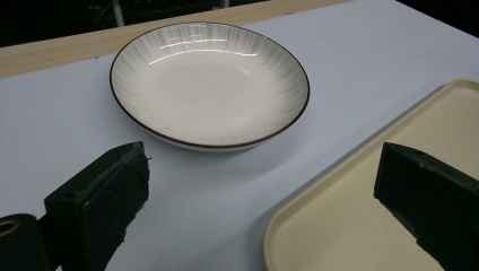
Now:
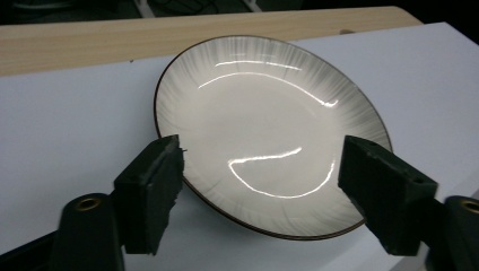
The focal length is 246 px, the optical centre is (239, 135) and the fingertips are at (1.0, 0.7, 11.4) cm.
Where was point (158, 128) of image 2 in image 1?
[118, 99]
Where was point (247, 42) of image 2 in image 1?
[189, 27]
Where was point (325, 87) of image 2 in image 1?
[260, 52]
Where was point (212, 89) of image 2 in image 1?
[163, 66]
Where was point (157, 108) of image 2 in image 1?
[113, 83]
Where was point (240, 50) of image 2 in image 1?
[183, 33]
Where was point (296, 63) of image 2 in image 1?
[233, 38]
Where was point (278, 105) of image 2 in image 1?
[222, 72]
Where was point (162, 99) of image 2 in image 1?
[118, 75]
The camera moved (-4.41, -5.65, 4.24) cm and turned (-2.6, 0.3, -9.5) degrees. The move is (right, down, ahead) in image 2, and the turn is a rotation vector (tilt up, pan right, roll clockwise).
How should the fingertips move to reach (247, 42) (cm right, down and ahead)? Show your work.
Same point in image 1: (189, 27)
Lens distortion: small
With the camera's turn undone = (189, 27) rotated by (2.6, -0.3, 9.5) degrees = (206, 6)
Disparity in x = 206 − 247 = -41 px
Pixels from centre = 206 − 239 = -33 px
Depth = (focal length × move right − pixels from centre × move ahead) / disparity = (246 × (-4.41) − (-33) × 4.24) / (-41) = (-1084.86 − (-139.92)) / (-41) = -944.94 / (-41) = 23.0 cm
Right of the camera = (x − centre x) × depth / focal length = (247 − 239) × 23.0 / 246 = 0.7 cm
Down from the camera = (y − centre y) × depth / focal length = (42 − 135) × 23.0 / 246 = -8.7 cm
From the fingertips = (right, down, depth) − fingertips = (0.7, -8.7, 23.0) − (1.0, 0.7, 11.4) = (-0.3, -9.4, 11.6) cm
Between the fingers? no
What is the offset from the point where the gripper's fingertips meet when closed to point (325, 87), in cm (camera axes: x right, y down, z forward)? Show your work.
Same point in image 1: (260, 52)
Lens distortion: small
With the camera's turn undone = (260, 52) rotated by (2.6, -0.3, 9.5) degrees = (274, 44)
Disparity in x = 274 − 325 = -51 px
Pixels from centre = 274 − 239 = 35 px
Depth = (focal length × move right − pixels from centre × move ahead) / disparity = (246 × (-4.41) − 35 × 4.24) / (-51) = (-1084.86 − 148.4) / (-51) = -1233.26 / (-51) = 24.2 cm
Right of the camera = (x − centre x) × depth / focal length = (325 − 239) × 24.2 / 246 = 8.5 cm
Down from the camera = (y − centre y) × depth / focal length = (87 − 135) × 24.2 / 246 = -4.7 cm
From the fingertips = (right, down, depth) − fingertips = (8.5, -4.7, 24.2) − (1.0, 0.7, 11.4) = (7.5, -5.4, 12.8) cm
Between the fingers? no
